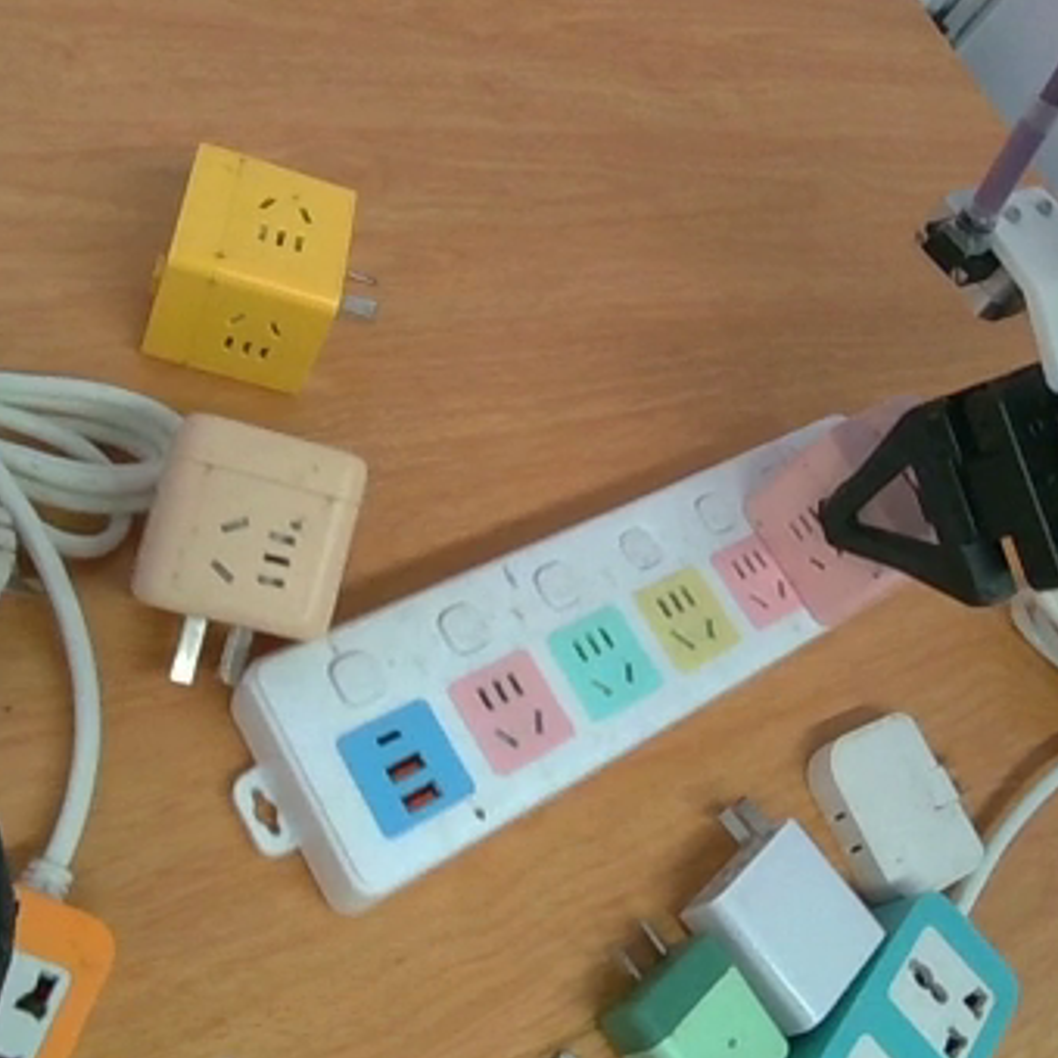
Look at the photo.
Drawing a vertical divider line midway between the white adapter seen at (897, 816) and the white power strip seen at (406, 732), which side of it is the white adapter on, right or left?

right

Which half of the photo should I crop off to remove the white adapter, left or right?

right

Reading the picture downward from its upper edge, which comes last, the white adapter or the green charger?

the green charger

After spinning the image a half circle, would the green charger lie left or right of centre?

left

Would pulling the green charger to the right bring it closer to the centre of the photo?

no

